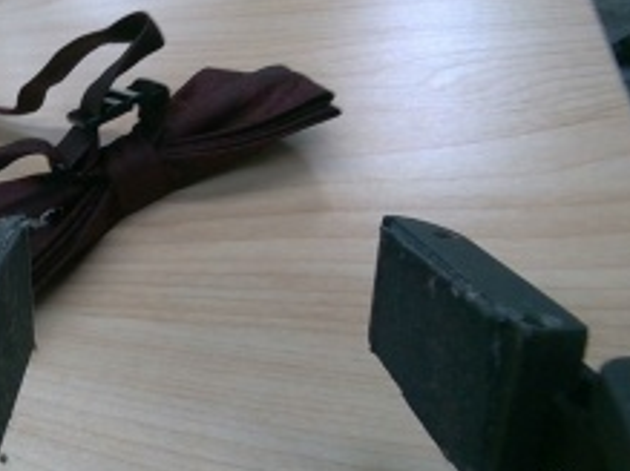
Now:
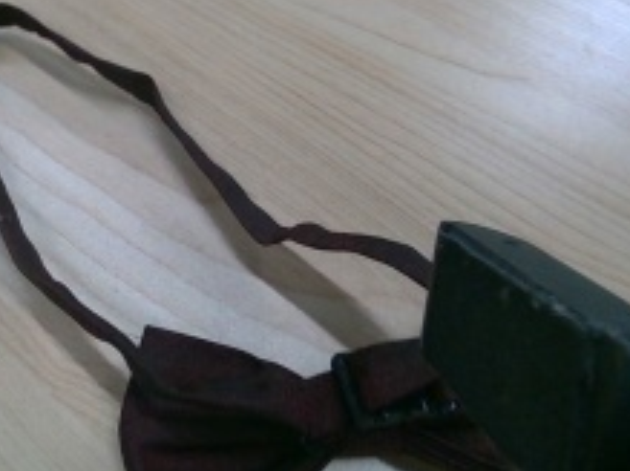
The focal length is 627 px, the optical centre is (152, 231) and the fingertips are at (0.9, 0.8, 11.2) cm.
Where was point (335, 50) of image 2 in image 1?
[53, 26]
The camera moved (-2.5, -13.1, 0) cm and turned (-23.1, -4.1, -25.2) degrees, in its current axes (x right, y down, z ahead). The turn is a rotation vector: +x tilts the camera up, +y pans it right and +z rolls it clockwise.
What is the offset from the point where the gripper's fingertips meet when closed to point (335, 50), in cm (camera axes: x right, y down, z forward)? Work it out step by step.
Match in image 1: (53, 26)
Lens distortion: small
With the camera's turn undone = (53, 26) rotated by (23.1, 4.1, 25.2) degrees = (265, -329)
Parallax in y = -329 - 50 = -379 px
Pixels from centre = -329 - 231 = -560 px
Depth = (focal length · move down - pixels from centre · move ahead) / parallax = (627 · (-13.1) - (-560) · 0) / (-379) = (-8213.7 - 0) / (-379) = -8213.7 / (-379) = 21.7 cm
Right of the camera = (x - centre x) · depth / focal length = (335 - 152) · 21.7 / 627 = 6.3 cm
Down from the camera = (y - centre y) · depth / focal length = (50 - 231) · 21.7 / 627 = -6.3 cm
Offset = (right, down, depth) - fingertips = (6.3, -6.3, 21.7) - (0.9, 0.8, 11.2) = (5.4, -7.1, 10.5) cm
Between the fingers? no
